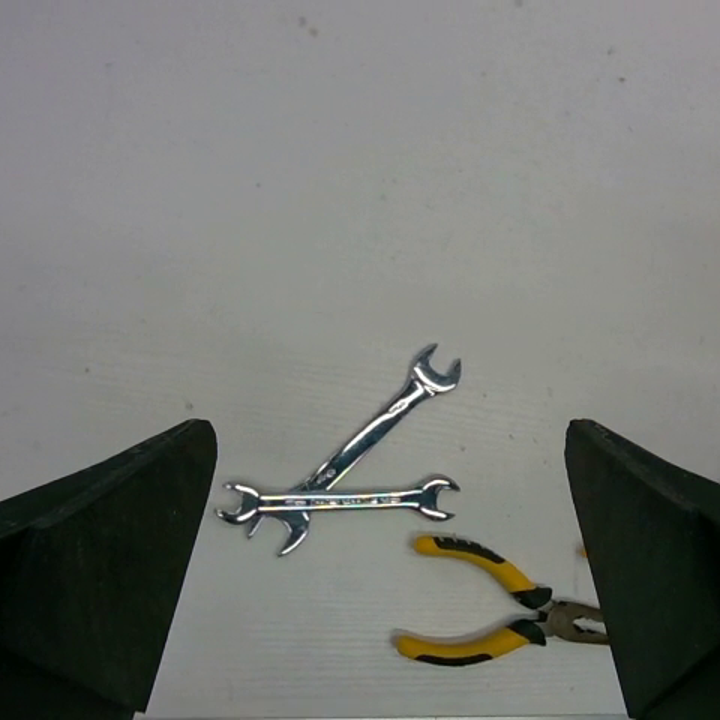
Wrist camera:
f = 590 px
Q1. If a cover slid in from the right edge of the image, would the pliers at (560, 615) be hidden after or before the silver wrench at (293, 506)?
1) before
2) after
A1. 1) before

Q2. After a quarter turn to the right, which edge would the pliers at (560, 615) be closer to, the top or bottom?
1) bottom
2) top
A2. 1) bottom

